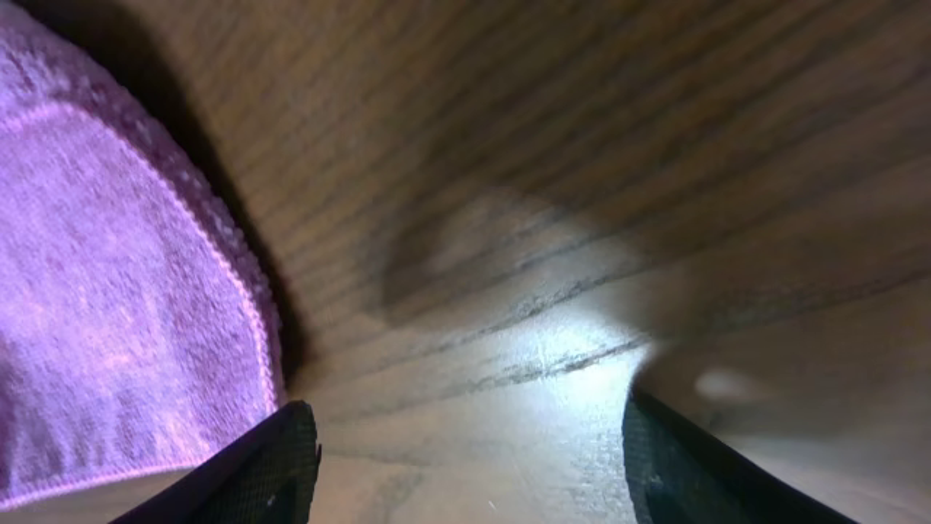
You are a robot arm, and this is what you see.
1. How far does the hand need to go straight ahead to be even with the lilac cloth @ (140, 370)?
4.9 cm
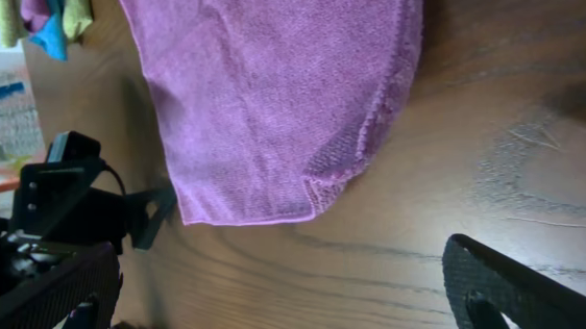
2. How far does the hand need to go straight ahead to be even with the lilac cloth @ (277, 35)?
14.9 cm
